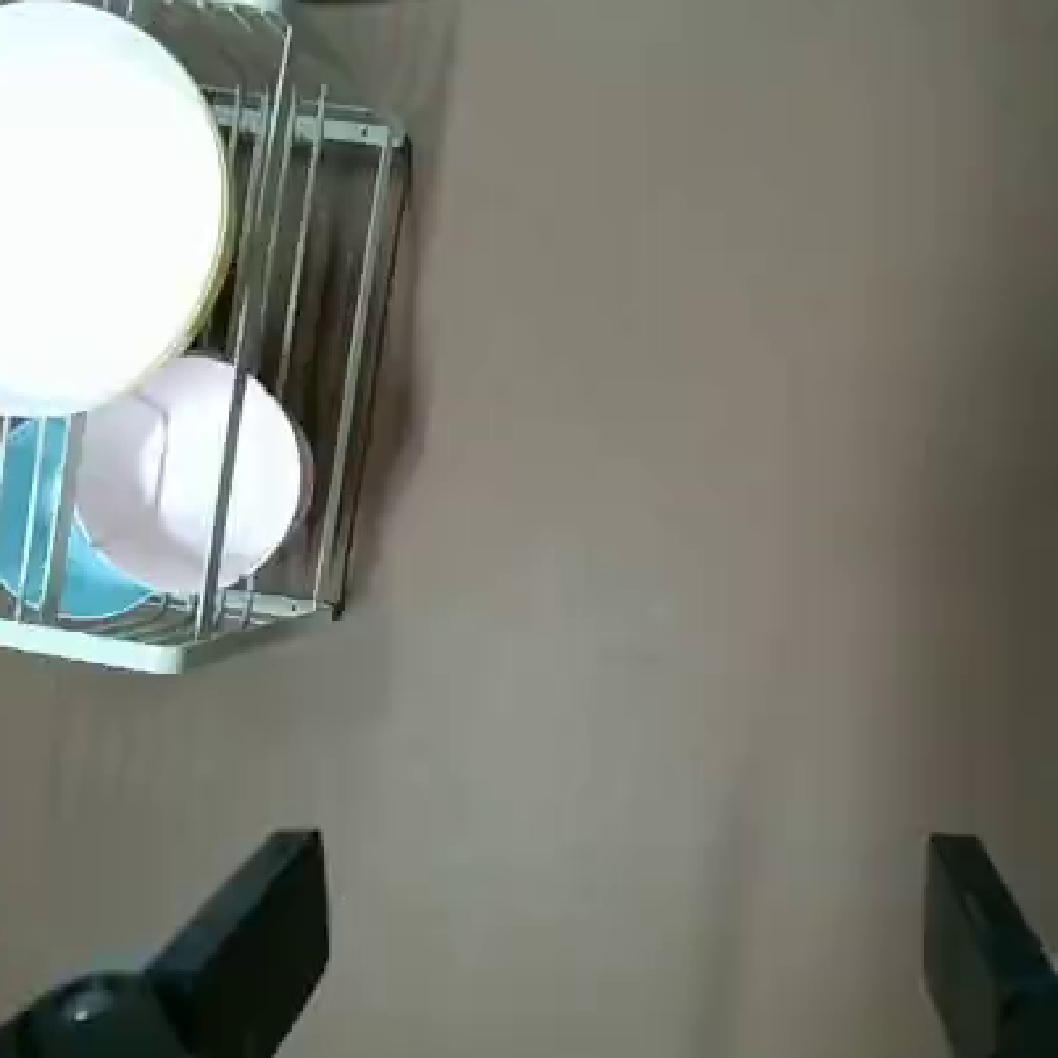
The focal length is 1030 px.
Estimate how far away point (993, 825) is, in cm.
61.0
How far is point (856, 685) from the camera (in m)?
0.62
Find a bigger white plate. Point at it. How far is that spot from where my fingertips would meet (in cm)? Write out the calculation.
Where the fingertips would meet: pixel (632, 851), depth ≈ 15.6 cm
Bigger white plate: pixel (40, 196), depth ≈ 46.1 cm
Ahead = object depth - fingertip depth = 46.1 - 15.6 = 30.5 cm
Right of the fingertips ≈ -28.6 cm
Down from the fingertips ≈ -19.8 cm
Distance = √(ahead² + right² + down²) = √(30.5² + (-28.6)² + (-19.8)²) = 46.3 cm
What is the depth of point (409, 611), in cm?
63.3
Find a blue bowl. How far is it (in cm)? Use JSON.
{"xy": [93, 590], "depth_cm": 56.0}
